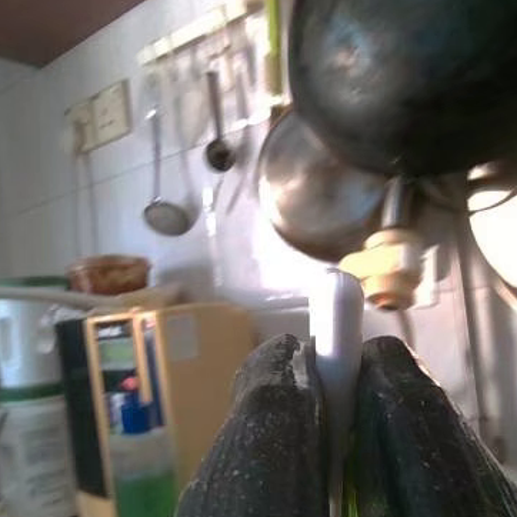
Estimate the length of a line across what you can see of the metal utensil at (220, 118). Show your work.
Real span ≈ 10.8 cm
Opposite edges: (220, 86), (220, 172)
Span in the image = 172 - 86 = 86 px
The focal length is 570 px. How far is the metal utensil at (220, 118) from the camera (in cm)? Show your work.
Depth = focal length * real span / span in the image = 570 * 10.8 / 86 = 71.6 cm
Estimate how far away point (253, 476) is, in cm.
6.2
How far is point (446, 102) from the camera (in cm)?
38.7
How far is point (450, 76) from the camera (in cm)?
37.8
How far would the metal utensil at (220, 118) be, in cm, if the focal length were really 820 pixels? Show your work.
Depth = focal length * real span / span in the image = 820 * 10.8 / 86 = 103.0 cm
